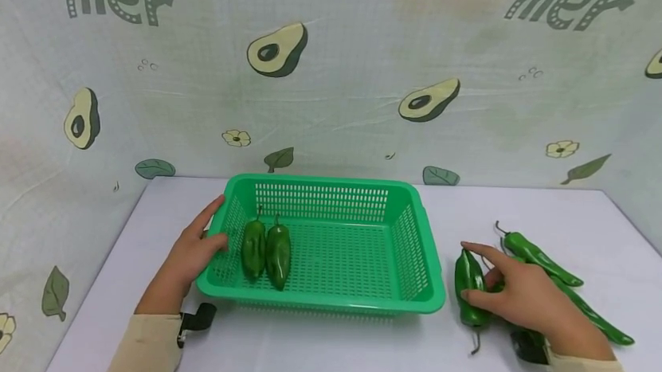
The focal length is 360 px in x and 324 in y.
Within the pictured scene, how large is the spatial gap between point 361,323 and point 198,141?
1.545ft

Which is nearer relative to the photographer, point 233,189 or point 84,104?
point 84,104

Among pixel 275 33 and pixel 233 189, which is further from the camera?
pixel 233 189

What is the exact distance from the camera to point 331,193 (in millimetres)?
696

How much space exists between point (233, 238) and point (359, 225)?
0.791 ft

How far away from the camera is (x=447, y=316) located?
2.022 ft

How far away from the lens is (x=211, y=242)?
531 millimetres

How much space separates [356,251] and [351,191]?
0.397 feet

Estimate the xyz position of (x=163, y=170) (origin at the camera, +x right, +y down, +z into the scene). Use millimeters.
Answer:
(-380, -38, 787)

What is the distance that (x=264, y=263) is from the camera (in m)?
0.64

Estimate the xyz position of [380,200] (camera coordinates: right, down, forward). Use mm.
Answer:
(90, 29, 703)

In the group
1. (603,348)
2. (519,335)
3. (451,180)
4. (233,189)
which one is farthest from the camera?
(451,180)

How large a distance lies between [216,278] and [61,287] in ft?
0.76

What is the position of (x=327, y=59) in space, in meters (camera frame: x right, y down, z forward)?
(-0.006, -0.219, 0.557)

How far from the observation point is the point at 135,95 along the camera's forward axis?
604mm

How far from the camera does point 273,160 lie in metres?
0.77

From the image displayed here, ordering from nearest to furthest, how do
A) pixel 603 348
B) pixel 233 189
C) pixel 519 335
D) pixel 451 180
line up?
1. pixel 603 348
2. pixel 519 335
3. pixel 233 189
4. pixel 451 180

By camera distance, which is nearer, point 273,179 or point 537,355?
point 537,355

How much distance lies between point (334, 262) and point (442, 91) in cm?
37.3

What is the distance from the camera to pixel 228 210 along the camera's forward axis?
0.63 m

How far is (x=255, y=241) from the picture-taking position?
0.65 m

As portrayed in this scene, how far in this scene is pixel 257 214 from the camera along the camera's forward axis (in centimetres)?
72.3

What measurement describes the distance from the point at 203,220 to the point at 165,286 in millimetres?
138
